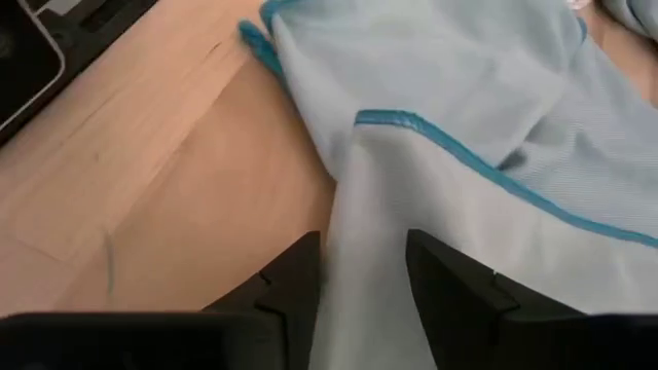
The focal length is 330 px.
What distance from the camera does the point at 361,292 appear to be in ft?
0.358

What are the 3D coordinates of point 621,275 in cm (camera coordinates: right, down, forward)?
(13.5, 4.1, 15.3)

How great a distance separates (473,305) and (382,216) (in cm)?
5.2

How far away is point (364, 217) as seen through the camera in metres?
0.113

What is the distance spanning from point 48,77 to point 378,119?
0.351 ft

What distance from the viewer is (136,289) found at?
4.12 inches

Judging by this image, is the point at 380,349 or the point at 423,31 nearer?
the point at 380,349

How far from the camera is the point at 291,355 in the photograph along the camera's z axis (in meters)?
0.064

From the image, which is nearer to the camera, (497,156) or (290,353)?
(290,353)

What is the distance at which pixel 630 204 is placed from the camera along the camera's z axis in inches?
7.02

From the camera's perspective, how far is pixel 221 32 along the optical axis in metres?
0.142

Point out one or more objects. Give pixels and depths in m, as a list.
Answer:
- blue cloth (360, 258): 0.111 m

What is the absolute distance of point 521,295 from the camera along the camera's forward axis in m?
0.063

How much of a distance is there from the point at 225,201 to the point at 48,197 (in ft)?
0.178

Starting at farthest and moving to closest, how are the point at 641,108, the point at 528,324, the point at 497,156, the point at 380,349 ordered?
the point at 641,108
the point at 497,156
the point at 380,349
the point at 528,324

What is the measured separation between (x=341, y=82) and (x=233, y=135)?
0.050 m

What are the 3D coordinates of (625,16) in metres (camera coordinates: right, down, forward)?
(0.220, -0.127, 0.246)

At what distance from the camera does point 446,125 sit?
144mm
